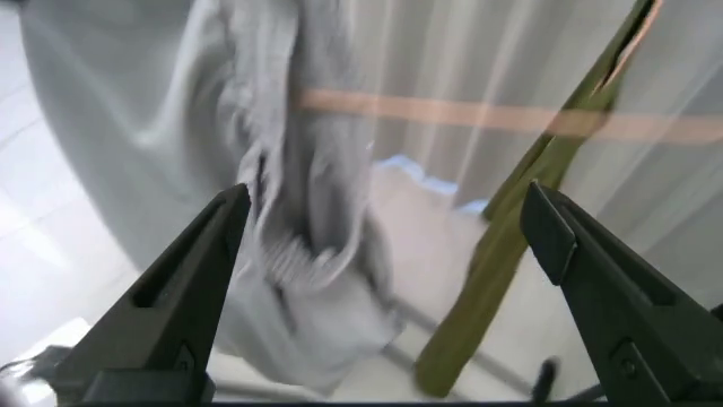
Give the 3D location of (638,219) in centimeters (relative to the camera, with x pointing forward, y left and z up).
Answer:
(109.8, -86.9, -6.0)

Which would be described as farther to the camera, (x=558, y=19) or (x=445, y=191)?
(x=445, y=191)

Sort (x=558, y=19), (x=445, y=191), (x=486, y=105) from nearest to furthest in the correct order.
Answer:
(x=558, y=19), (x=486, y=105), (x=445, y=191)

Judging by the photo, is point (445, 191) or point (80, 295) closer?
point (80, 295)

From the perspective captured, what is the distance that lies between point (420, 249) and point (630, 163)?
71.0 centimetres

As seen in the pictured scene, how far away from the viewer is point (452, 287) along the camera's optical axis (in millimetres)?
1269

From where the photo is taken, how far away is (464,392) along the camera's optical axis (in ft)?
3.408

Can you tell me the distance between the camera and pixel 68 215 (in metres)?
1.334

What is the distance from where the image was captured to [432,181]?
1583mm

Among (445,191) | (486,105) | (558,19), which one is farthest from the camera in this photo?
(445,191)

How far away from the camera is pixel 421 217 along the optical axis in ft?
4.859

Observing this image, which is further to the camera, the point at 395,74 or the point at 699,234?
the point at 395,74

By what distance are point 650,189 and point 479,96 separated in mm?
572

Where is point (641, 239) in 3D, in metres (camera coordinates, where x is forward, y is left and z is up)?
(1.108, -0.885, -0.121)

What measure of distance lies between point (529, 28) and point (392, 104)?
570 millimetres

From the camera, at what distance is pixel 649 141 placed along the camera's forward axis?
0.978 m

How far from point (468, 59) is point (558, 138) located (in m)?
0.787

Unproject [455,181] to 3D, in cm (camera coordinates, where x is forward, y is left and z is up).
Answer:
(150.7, -41.1, 8.0)

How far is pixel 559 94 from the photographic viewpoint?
104.8 cm

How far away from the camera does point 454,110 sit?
1.313 m

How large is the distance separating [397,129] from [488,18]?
576 millimetres

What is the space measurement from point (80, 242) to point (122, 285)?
25.8 cm

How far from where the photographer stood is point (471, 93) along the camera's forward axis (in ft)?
4.046
